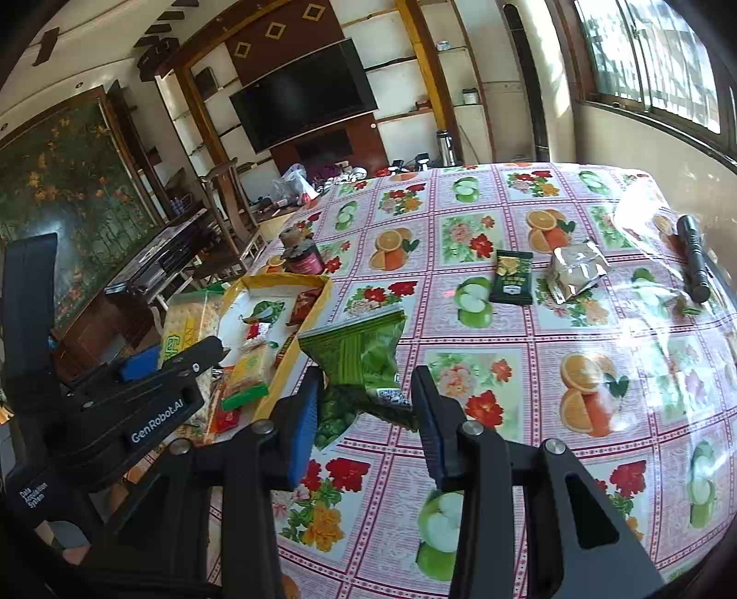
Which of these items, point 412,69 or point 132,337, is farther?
point 132,337

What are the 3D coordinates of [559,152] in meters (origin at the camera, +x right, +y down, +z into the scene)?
(1.349, -1.057, 1.421)

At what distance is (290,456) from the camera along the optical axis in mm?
70

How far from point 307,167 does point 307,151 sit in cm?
15.9

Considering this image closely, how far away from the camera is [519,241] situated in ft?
1.131

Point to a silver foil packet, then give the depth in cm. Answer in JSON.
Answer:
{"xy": [575, 272], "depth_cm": 26.1}

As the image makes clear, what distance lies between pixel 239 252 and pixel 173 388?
1.592 meters

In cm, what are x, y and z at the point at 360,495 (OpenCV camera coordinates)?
(-0.4, 15.5, 19.3)

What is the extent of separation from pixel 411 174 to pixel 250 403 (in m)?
0.519

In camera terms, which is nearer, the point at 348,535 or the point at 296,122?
the point at 348,535

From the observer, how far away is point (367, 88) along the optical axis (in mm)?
1720

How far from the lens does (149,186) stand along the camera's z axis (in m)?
2.415

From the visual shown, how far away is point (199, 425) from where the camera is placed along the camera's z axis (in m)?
0.261

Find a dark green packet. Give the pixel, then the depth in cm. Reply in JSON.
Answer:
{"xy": [511, 277], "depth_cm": 30.8}

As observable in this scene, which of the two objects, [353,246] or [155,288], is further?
[155,288]

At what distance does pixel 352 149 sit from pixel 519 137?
142.0 centimetres

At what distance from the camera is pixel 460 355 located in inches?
10.50

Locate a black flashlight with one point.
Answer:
(693, 263)

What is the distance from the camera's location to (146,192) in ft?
7.761

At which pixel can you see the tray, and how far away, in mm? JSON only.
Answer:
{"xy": [322, 295], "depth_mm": 356}

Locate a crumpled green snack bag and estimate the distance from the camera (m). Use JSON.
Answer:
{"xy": [364, 355], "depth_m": 0.124}

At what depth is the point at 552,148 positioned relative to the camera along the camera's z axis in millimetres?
1416
